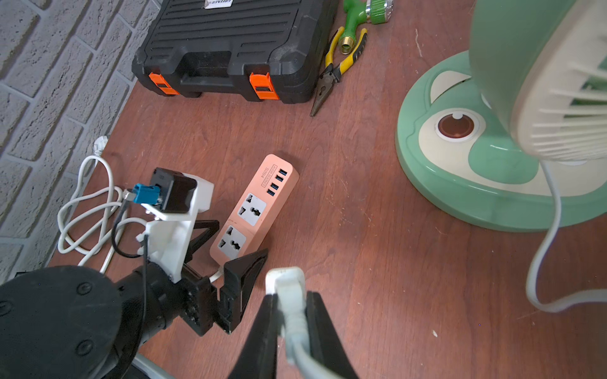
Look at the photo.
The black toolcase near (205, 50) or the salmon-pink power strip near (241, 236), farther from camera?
the black toolcase
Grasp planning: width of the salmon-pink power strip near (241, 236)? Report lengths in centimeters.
about 5.5 cm
